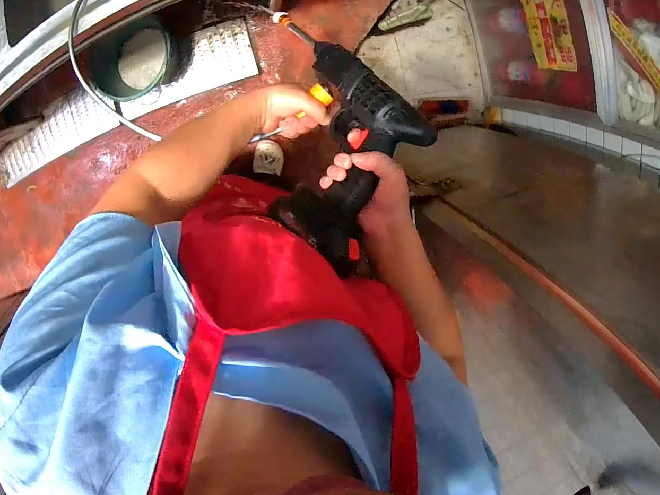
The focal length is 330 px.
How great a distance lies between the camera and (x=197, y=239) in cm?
22.9

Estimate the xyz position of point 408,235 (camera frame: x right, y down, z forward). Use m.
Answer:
(0.089, -0.013, 0.361)

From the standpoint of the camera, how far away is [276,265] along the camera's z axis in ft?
0.73

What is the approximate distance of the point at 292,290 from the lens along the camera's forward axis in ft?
0.67

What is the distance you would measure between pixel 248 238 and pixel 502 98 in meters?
1.47

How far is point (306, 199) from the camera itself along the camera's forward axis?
37.5 centimetres

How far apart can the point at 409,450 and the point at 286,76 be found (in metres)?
1.18

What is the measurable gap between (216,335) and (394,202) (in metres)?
0.25

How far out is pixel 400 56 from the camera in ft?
4.03

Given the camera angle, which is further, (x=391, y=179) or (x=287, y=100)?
(x=287, y=100)

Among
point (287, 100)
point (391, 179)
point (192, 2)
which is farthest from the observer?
point (192, 2)

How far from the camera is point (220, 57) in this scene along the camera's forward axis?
0.98 metres

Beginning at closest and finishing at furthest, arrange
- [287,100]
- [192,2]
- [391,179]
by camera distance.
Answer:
[391,179] → [287,100] → [192,2]

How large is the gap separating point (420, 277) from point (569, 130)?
119.0 cm

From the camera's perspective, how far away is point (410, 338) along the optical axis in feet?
0.86

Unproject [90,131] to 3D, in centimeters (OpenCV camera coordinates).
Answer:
(-96.3, -45.7, 98.9)

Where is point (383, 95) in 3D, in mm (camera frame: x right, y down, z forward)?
(63, -175, 344)

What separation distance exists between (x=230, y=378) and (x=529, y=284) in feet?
1.13

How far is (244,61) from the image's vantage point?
100.7 centimetres

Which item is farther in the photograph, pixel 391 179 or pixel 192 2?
pixel 192 2

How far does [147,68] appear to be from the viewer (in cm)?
89.4

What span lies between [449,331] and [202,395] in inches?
12.39
